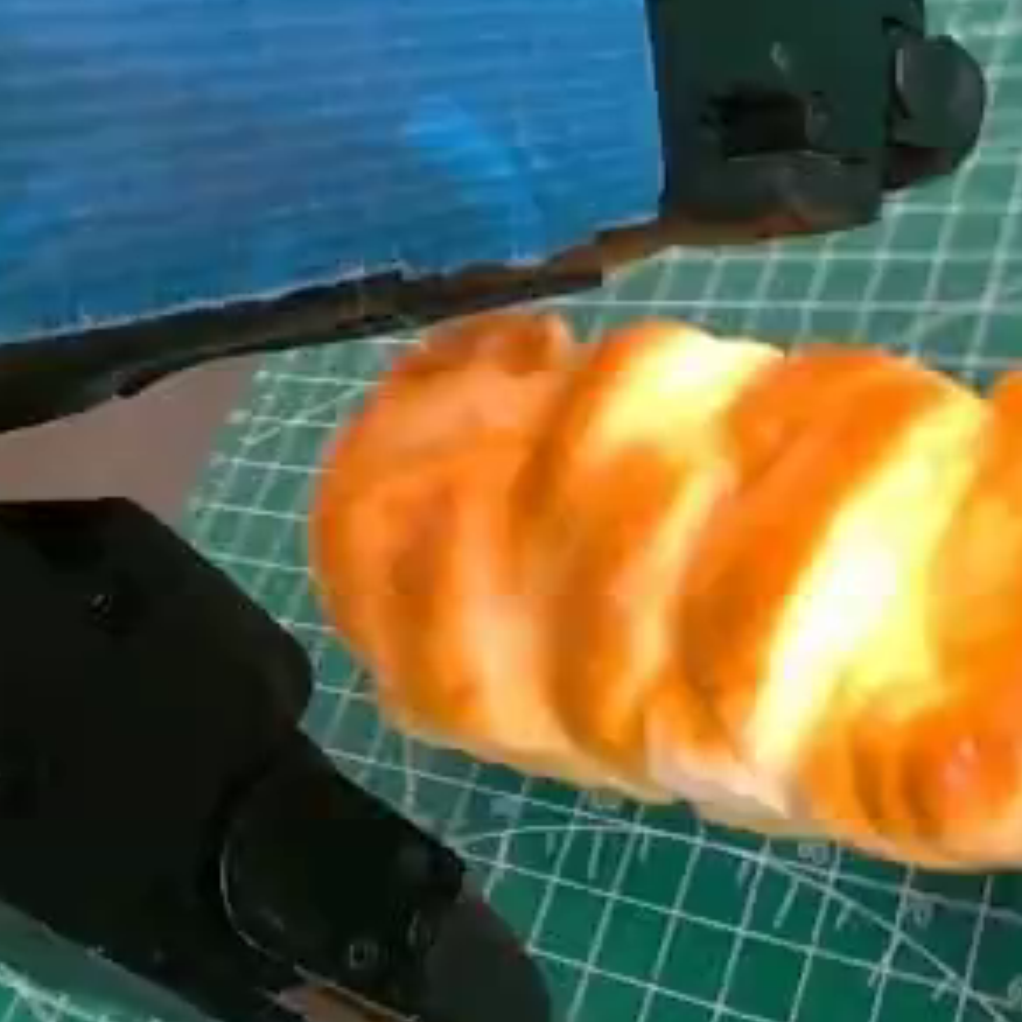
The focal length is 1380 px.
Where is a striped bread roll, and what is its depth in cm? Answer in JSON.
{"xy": [841, 596], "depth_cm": 14.7}
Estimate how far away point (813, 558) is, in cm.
14.9
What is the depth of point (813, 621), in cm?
14.7
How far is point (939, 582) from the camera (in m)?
0.147
